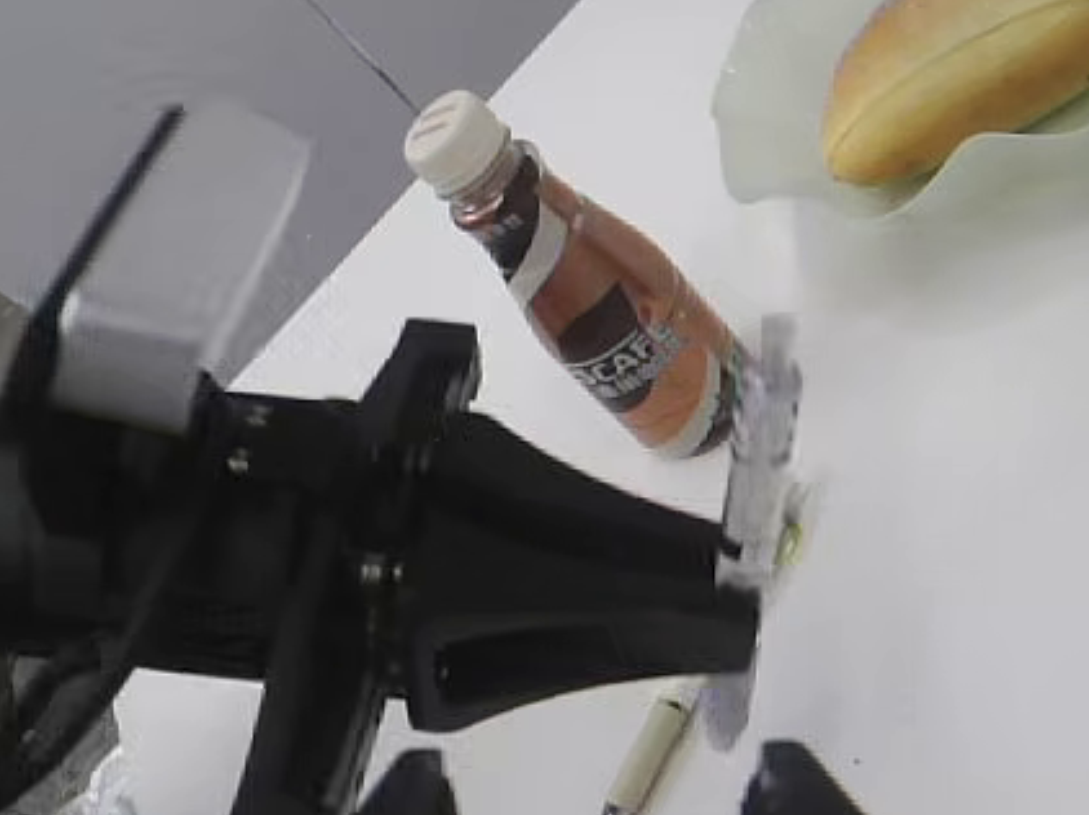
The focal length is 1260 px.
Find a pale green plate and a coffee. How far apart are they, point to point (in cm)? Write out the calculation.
Pale green plate: pixel (790, 104), depth: about 54.0 cm
Coffee: pixel (599, 297), depth: about 44.9 cm
Offset in the image plane: about 12.7 cm
Depth offset = 54.0 - 44.9 = 9.1 cm
Total distance = sqrt(offset in the image plane^2 + depth offset^2) = sqrt(12.7^2 + 9.1^2) = 15.6 cm
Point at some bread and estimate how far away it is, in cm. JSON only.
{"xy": [979, 45], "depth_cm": 44.9}
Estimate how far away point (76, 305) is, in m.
0.21
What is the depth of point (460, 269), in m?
0.72
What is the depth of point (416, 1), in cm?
121.0
